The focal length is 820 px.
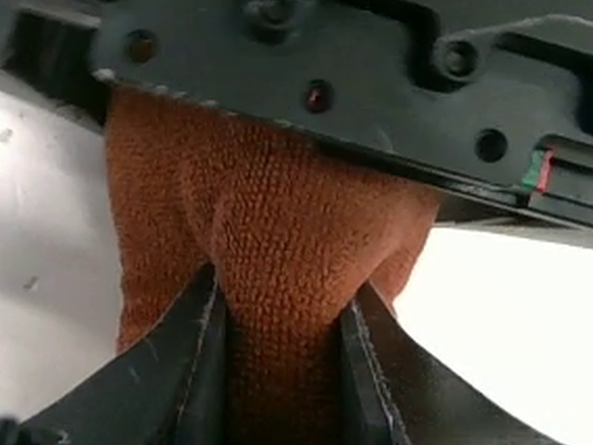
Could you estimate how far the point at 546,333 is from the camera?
8.52 inches

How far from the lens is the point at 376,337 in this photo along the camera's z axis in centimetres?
10.8

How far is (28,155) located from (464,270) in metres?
0.110

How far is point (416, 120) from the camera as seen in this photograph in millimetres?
93

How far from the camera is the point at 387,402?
0.086 meters

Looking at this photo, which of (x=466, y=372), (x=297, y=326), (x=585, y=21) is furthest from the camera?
(x=466, y=372)

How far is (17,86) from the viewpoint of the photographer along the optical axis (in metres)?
0.119

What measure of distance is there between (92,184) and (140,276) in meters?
0.047

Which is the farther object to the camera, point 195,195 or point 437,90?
point 195,195

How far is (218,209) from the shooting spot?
123 mm

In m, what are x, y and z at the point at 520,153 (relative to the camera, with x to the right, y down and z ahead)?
(0.026, -0.008, 0.094)

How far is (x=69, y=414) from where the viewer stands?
3.24 inches

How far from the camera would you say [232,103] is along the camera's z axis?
91 mm

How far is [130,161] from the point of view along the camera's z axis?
0.133 meters

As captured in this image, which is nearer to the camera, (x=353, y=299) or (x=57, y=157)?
(x=353, y=299)

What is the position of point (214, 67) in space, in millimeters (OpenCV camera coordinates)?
(-9, -17, 90)

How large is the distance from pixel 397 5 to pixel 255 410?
0.058 meters

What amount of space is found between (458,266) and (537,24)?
0.414 feet

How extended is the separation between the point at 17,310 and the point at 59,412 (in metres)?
0.088

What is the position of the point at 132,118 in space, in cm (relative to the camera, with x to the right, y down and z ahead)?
(-2.6, -1.7, 13.1)

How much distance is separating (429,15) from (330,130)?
0.016 m

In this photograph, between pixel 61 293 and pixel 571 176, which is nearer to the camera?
pixel 571 176

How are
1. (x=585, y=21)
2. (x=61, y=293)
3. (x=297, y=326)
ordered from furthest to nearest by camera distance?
(x=61, y=293) > (x=297, y=326) > (x=585, y=21)
